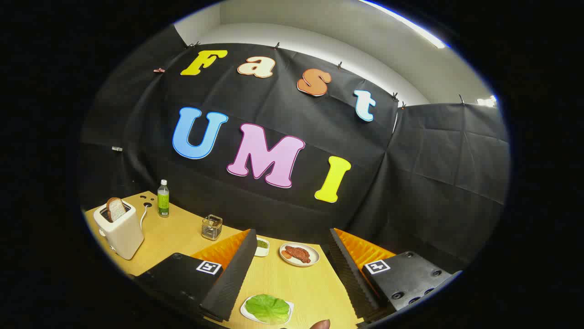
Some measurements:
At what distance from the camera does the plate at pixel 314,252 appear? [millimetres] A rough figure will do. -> 632 millimeters
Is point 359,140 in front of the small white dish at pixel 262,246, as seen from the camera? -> no
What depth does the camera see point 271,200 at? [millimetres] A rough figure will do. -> 788 millimeters
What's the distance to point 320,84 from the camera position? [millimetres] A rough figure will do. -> 785 millimeters
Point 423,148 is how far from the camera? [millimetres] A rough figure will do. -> 682 millimeters
